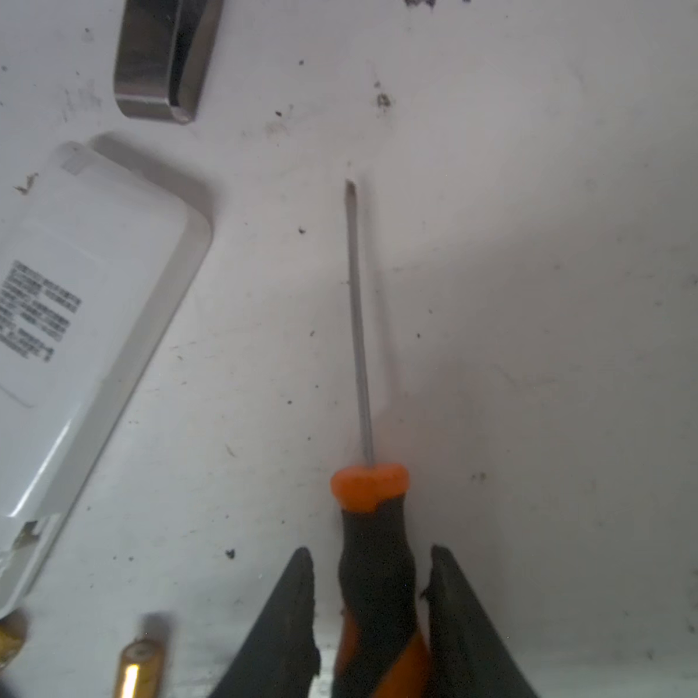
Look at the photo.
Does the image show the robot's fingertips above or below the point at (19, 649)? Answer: above
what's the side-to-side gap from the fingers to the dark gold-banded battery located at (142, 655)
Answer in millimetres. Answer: left by 62 millimetres
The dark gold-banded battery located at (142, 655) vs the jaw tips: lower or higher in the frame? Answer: lower
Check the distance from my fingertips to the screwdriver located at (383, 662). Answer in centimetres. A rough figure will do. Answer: ~2 centimetres
